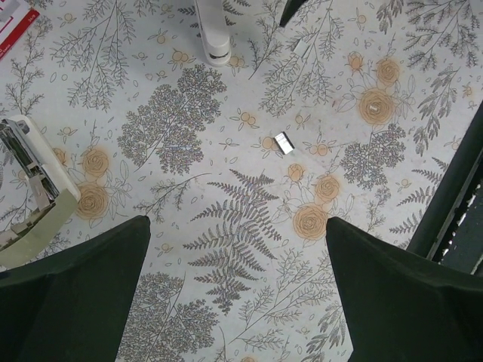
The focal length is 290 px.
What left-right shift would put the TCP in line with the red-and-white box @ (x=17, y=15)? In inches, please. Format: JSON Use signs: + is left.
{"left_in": 8.5}
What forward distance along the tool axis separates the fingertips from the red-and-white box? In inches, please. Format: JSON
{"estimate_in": 9.1}
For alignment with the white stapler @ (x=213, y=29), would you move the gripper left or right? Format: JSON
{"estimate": "left"}
